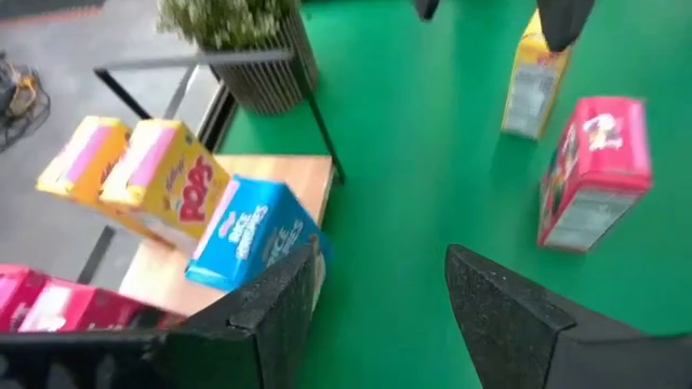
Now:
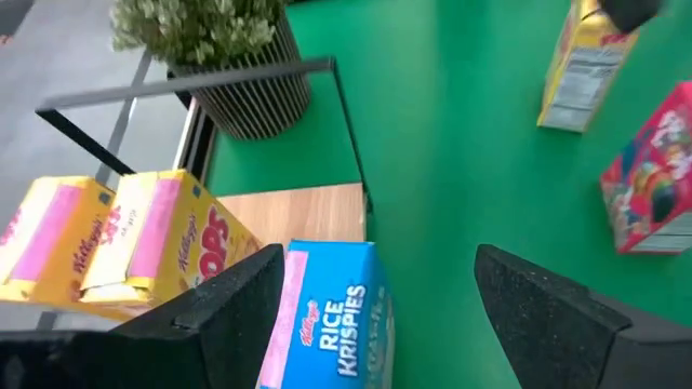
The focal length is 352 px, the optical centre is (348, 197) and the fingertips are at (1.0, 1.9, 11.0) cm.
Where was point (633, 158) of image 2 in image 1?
[553, 163]
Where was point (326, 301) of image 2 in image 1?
[241, 212]
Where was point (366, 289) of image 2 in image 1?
[268, 208]
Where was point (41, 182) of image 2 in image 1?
[89, 119]
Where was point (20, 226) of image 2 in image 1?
[69, 146]
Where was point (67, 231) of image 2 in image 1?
[99, 154]
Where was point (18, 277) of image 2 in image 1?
[64, 178]
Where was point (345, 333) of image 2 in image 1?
[246, 232]
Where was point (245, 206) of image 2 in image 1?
[240, 163]
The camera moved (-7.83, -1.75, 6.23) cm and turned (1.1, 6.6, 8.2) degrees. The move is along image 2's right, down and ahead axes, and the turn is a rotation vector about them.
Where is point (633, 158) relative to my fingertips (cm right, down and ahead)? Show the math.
In image 1: (553, 163)
Lens distortion: small
With the camera's turn undone = (553, 163) rotated by (-1.1, -6.6, -8.2) degrees = (496, 147)
Disparity in x = 496 - 633 = -137 px
Pixels from centre = 496 - 348 = 148 px
Depth = (focal length * move right - pixels from centre * move ahead) / disparity = (352 * (-7.83) - 148 * 6.23) / (-137) = (-2756.16 - 922.04) / (-137) = -3678.2 / (-137) = 26.8 cm
Right of the camera: about 22.0 cm
Down from the camera: about -3.1 cm
Offset = (right, down, depth) - fingertips = (22.0, -3.1, 26.8) - (1.0, 1.9, 11.0) = (21.0, -5.0, 15.8) cm
Between the fingers? no
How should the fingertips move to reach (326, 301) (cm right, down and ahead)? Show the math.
In image 1: (241, 212)
Lens distortion: small
With the camera's turn undone = (241, 212) rotated by (-1.1, -6.6, -8.2) degrees = (199, 238)
Disparity in x = 199 - 326 = -127 px
Pixels from centre = 199 - 348 = -149 px
Depth = (focal length * move right - pixels from centre * move ahead) / disparity = (352 * (-7.83) - (-149) * 6.23) / (-127) = (-2756.16 - (-928.27)) / (-127) = -1827.89 / (-127) = 14.4 cm
Right of the camera = (x - centre x) * depth / focal length = (326 - 348) * 14.4 / 352 = -0.9 cm
Down from the camera = (y - centre y) * depth / focal length = (301 - 197) * 14.4 / 352 = 4.3 cm
Offset = (right, down, depth) - fingertips = (-0.9, 4.3, 14.4) - (1.0, 1.9, 11.0) = (-1.9, 2.4, 3.4) cm
Between the fingers? no
